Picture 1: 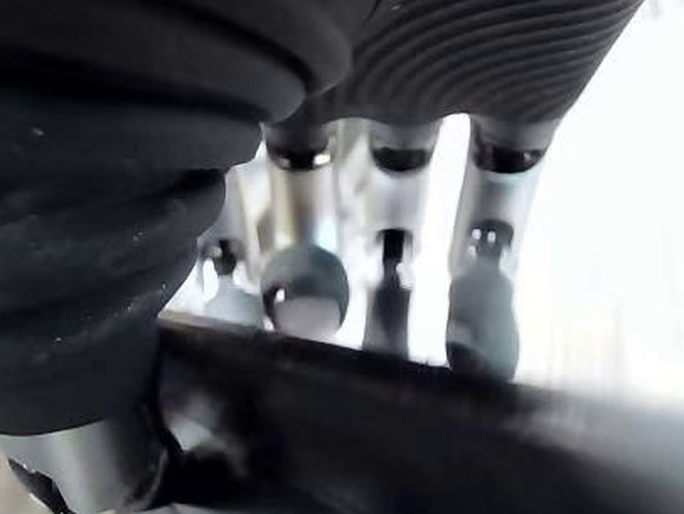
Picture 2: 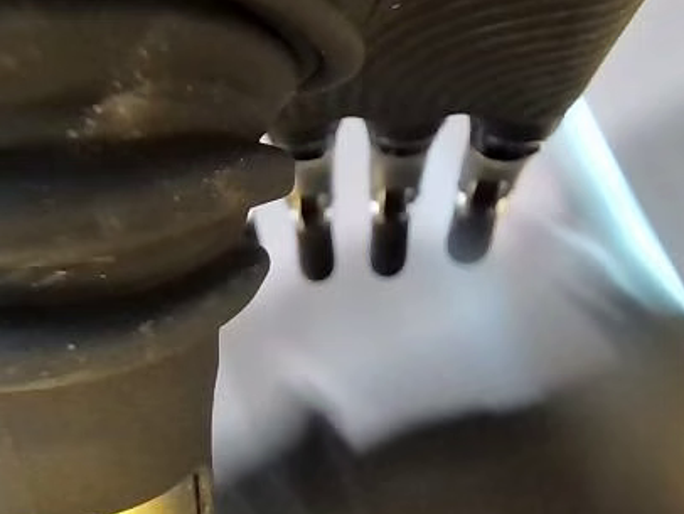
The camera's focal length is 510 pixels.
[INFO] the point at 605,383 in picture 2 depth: 13.9 cm
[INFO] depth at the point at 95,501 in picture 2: 6.8 cm
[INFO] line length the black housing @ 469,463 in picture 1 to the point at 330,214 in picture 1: 8.0 cm
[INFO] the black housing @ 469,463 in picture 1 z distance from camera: 8.9 cm
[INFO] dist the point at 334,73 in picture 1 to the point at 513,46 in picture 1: 2.5 cm
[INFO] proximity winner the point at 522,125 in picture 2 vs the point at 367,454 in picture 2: the point at 522,125 in picture 2
